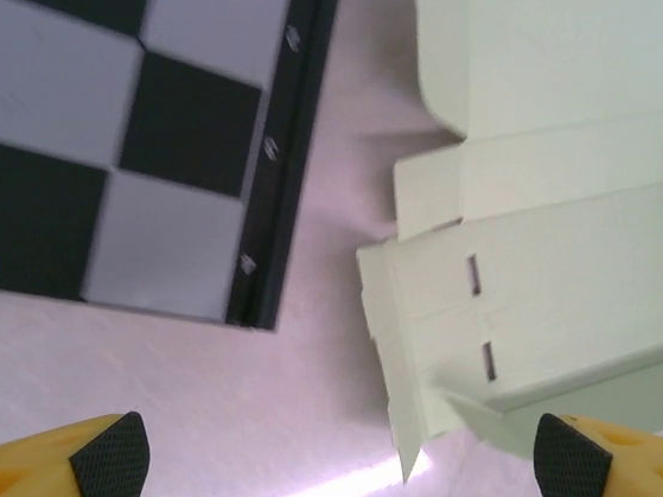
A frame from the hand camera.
- For point (287, 374) and point (78, 180), whose distance to the camera is larger?
- Point (287, 374).
- Report the depth value at point (31, 354). Give it in metres.
- 0.164 metres.
- What's the camera's distance to point (135, 62) (metres)?
- 0.143 metres.
- Find the depth of point (75, 250). Give it in metres.
- 0.134 metres.
- What depth would a depth sensor at the camera report for point (548, 319) (metres)?
- 0.252 metres.
